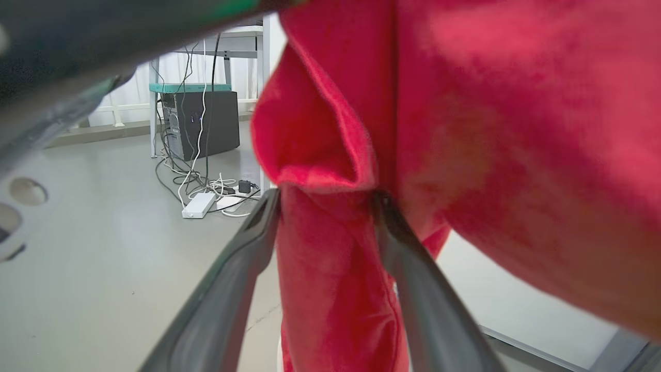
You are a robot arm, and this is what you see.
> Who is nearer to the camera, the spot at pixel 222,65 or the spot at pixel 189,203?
spot at pixel 189,203
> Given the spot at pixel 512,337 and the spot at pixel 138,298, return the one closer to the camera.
spot at pixel 512,337
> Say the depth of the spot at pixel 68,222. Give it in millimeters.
1043
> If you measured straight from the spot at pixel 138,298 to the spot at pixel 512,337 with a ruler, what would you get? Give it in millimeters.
1022
